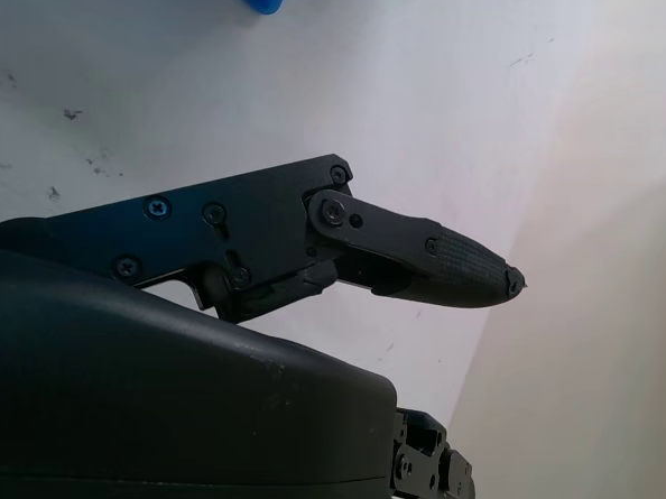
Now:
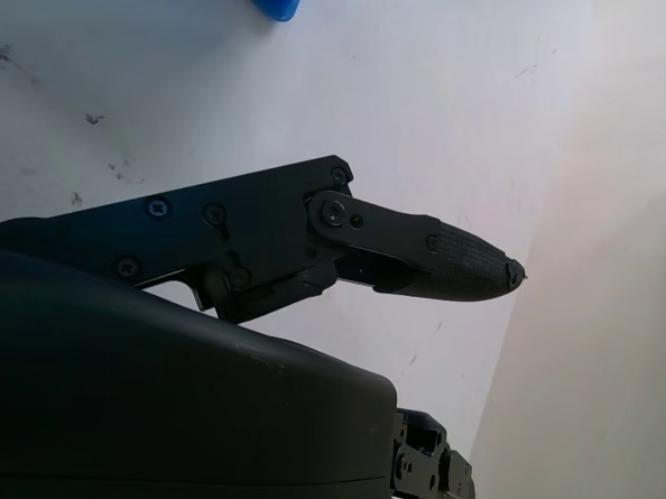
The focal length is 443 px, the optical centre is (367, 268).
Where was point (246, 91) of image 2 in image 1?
[228, 85]
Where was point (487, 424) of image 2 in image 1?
[463, 410]
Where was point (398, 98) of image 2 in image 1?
[386, 91]
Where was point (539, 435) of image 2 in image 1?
[513, 423]
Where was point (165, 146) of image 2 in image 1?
[144, 140]
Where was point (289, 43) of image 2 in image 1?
[275, 36]
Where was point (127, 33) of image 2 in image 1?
[106, 26]
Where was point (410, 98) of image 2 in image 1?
[398, 91]
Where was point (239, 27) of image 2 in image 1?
[223, 20]
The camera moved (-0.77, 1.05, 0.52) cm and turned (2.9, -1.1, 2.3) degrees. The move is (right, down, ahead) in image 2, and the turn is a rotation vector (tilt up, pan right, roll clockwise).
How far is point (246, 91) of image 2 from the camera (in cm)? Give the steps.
Same point in image 1: (228, 85)
Lens distortion: small
With the camera's turn undone = (228, 85) rotated by (-2.9, 1.1, -2.3) degrees = (233, 117)
Shift in y = 117 - 91 = 26 px
Pixels from centre = 117 - 268 = -151 px
Depth = (focal length * move down - pixels from centre * move ahead) / shift = (443 * 1.05 - (-151) * 0.52) / 26 = (465.15 - (-78.52)) / 26 = 543.67 / 26 = 20.9 cm
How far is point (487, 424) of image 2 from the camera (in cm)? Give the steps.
Same point in image 1: (463, 410)
Lens distortion: small
With the camera's turn undone = (463, 410) rotated by (-2.9, 1.1, -2.3) degrees = (480, 432)
Shift in y = 432 - 424 = 8 px, too small to triangulate
Depth by eye: about 54.0 cm
